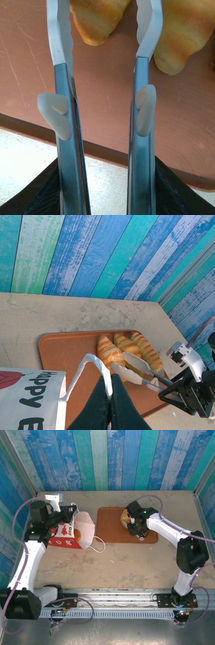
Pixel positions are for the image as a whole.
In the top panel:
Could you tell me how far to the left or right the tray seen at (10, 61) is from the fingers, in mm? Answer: left by 90 millimeters
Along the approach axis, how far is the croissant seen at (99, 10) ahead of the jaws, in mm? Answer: 86 millimeters
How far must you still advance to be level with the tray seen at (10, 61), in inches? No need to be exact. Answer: 4 inches
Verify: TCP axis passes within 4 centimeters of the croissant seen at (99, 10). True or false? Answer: false
